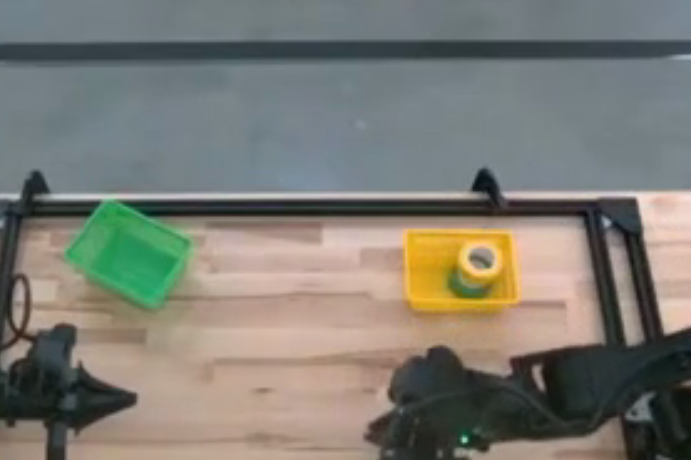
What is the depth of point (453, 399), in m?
0.73
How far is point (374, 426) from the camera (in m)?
0.91
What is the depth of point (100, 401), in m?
0.93
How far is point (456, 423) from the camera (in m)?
0.72
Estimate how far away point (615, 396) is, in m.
0.71
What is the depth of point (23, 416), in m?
0.90
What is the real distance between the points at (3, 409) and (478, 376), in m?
0.52
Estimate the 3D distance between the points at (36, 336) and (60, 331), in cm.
7.1
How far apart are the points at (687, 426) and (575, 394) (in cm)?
24.5
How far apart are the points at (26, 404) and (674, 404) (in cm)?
73.1
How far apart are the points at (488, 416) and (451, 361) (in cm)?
18.3
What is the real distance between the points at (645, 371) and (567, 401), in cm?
7.1
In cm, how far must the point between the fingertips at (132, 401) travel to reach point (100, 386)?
4.3
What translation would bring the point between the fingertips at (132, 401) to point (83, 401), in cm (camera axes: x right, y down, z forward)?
-4.8, -0.5, -4.9
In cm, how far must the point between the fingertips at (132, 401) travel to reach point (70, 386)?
7.5
